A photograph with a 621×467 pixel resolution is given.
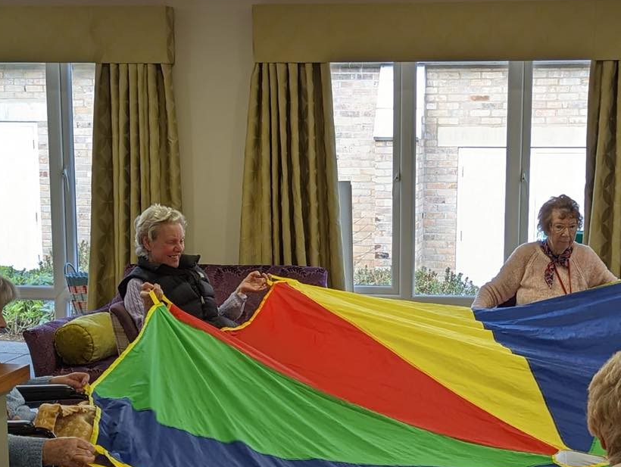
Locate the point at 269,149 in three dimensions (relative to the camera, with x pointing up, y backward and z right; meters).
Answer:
(0.51, -6.07, -0.24)

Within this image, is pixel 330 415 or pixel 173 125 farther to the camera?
pixel 173 125

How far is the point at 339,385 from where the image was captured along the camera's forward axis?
318 centimetres

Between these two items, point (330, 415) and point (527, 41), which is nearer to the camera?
point (330, 415)

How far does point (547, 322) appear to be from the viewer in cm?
368

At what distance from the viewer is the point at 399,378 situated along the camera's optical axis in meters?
3.27

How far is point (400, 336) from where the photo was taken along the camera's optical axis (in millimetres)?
3480

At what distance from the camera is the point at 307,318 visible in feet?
11.8

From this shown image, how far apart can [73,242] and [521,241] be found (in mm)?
2940

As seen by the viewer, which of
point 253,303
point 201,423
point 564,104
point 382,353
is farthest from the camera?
point 564,104

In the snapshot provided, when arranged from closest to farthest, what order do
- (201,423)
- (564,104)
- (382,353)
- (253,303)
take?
(201,423)
(382,353)
(253,303)
(564,104)

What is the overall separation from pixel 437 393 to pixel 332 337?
0.47 m

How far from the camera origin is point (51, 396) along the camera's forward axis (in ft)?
9.64

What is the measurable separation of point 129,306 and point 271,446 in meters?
1.70

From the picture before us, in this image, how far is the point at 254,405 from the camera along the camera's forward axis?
2.93m

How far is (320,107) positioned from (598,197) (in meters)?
1.76

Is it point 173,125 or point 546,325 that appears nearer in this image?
point 546,325

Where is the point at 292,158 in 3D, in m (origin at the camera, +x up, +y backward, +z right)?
(0.45, -6.06, -0.11)

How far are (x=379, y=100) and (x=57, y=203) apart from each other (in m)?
2.24

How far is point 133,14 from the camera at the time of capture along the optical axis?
6.18 meters

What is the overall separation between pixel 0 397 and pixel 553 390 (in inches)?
72.3

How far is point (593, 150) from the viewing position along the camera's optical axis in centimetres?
572

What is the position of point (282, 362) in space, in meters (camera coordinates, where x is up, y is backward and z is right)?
(-0.44, -3.33, -0.09)
